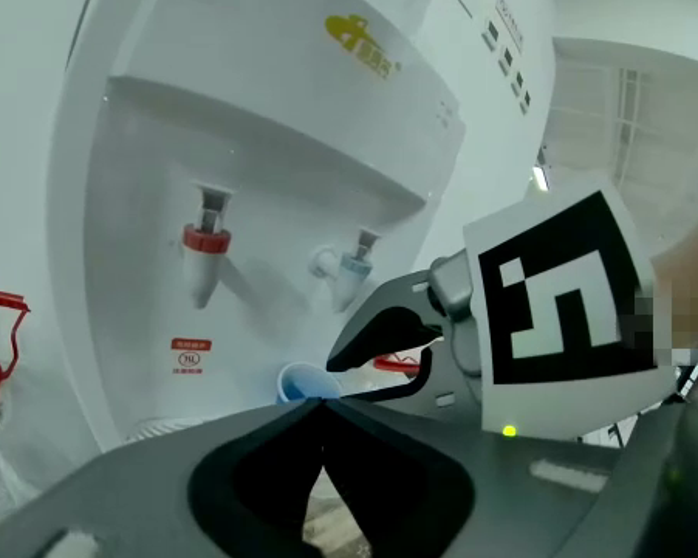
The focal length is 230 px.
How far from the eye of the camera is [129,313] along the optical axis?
0.402 feet

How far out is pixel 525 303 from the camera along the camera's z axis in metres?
0.070

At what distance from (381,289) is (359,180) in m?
0.083

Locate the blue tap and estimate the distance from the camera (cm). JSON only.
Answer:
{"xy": [355, 264], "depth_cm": 16.9}

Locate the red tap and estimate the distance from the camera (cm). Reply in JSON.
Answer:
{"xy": [208, 237], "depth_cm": 9.9}

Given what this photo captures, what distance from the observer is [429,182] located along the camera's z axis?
198 mm

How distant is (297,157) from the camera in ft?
0.463

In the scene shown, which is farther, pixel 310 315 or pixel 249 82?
pixel 310 315

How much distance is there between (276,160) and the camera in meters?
0.140

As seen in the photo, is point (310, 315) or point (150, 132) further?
point (310, 315)

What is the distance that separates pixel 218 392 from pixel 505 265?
0.856ft

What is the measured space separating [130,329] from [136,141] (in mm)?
130

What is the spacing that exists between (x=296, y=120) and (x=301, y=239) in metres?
0.093

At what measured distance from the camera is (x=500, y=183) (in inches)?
32.25

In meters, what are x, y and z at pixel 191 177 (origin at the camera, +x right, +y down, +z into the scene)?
(-0.095, -0.064, 0.119)

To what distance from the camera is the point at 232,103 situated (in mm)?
91

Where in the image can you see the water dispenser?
(282, 96)

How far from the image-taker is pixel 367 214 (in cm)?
20.2

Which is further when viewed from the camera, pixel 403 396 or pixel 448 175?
pixel 448 175

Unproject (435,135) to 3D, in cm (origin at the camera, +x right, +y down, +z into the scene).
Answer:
(7.5, -12.0, 17.9)
